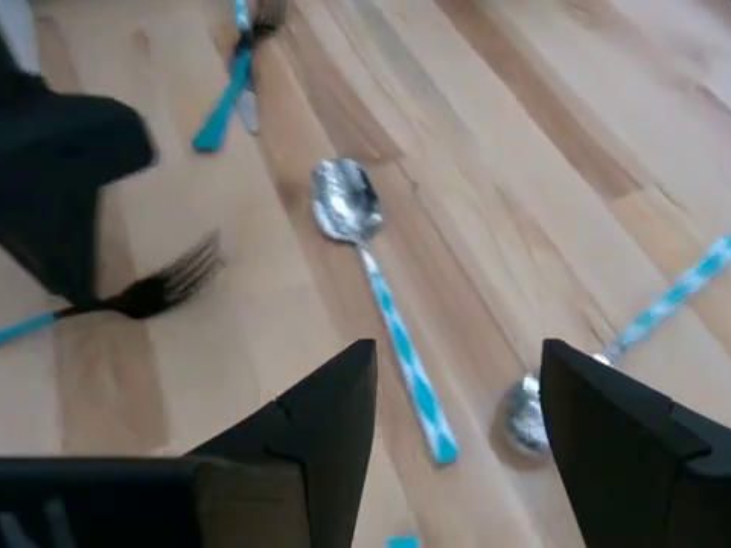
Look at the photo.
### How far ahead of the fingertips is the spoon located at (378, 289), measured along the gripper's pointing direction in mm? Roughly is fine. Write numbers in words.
One hundred forty-five millimetres.

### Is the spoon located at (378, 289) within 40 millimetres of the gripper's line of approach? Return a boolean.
False

